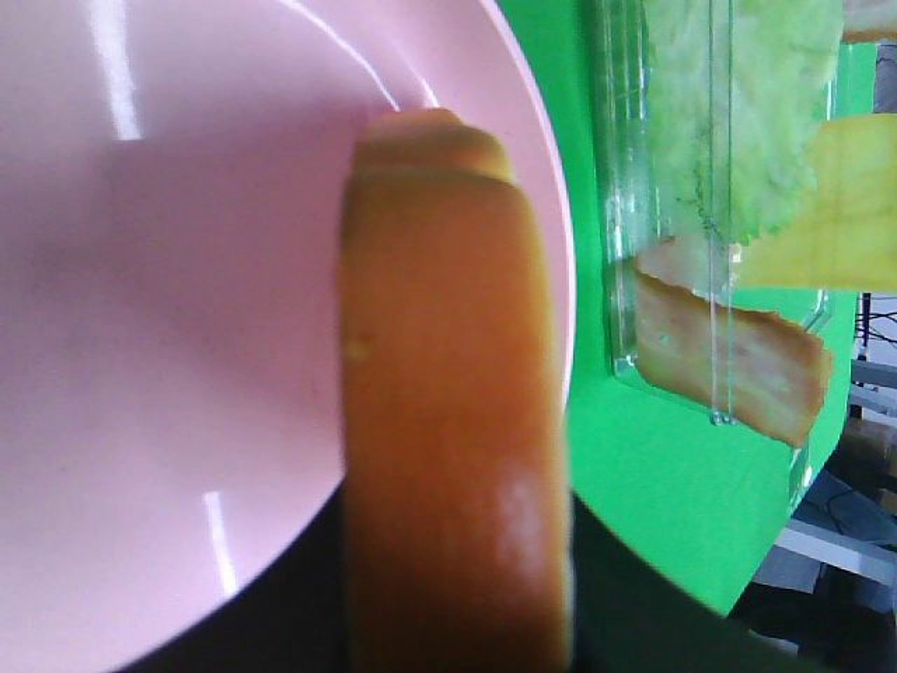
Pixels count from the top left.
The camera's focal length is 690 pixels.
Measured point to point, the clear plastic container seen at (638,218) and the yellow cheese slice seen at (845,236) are 0.123 m apart.
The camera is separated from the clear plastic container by 0.265 m.
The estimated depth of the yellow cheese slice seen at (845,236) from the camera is 0.320 m.
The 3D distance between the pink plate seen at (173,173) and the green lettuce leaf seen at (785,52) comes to 0.161 m.
